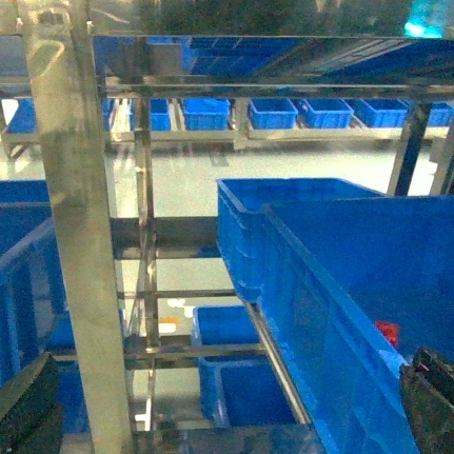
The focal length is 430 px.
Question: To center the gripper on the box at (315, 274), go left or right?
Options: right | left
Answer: right

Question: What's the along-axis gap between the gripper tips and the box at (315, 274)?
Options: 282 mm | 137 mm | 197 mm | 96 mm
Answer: 282 mm

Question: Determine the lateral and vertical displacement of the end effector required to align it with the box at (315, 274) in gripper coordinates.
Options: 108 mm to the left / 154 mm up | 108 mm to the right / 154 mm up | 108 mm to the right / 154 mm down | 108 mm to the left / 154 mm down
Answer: 108 mm to the right / 154 mm down

